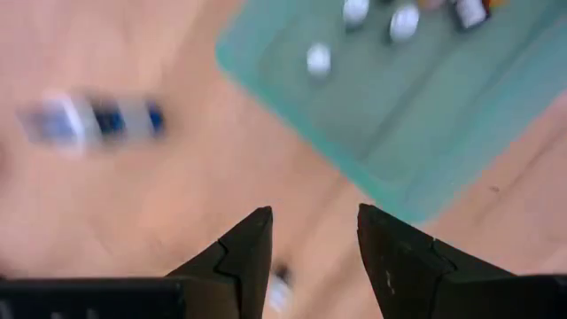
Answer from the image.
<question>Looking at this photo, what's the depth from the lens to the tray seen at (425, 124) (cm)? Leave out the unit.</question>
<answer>24.9</answer>
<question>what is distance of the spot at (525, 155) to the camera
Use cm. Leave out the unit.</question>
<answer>24.3</answer>
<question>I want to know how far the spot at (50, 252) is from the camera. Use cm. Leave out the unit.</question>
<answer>33.2</answer>
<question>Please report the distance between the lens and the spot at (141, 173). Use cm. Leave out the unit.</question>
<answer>29.6</answer>
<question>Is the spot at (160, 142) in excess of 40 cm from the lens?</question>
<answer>No.</answer>
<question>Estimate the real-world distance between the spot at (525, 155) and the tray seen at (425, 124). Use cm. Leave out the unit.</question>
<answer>8.8</answer>
